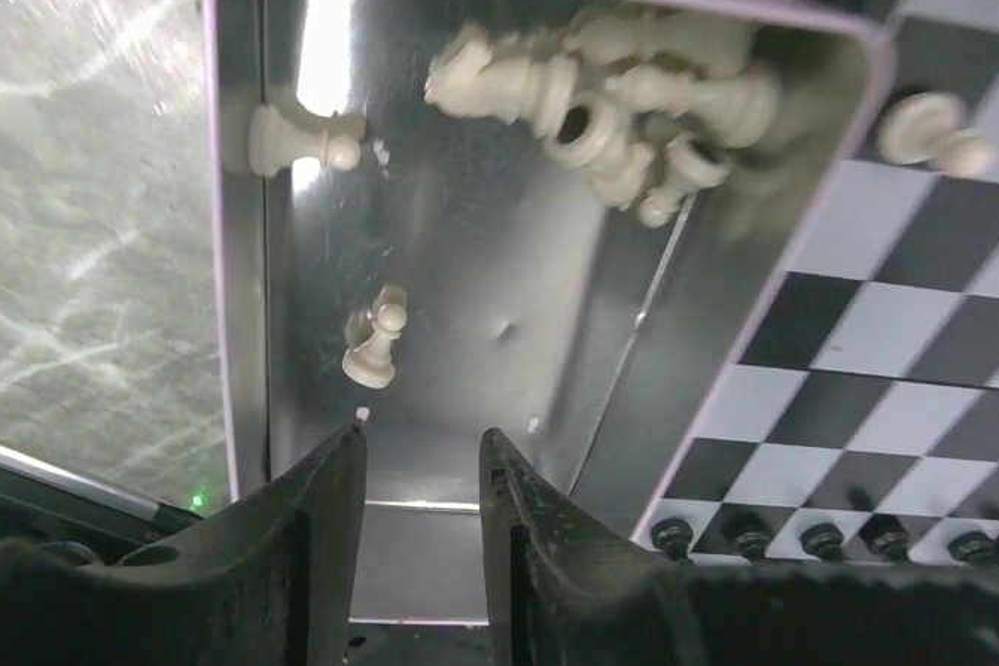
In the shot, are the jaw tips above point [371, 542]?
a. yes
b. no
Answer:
a
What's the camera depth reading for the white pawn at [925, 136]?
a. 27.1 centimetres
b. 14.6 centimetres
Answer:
b
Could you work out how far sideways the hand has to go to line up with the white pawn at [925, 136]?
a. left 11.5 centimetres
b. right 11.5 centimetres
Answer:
b
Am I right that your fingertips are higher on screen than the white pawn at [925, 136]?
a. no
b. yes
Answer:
a
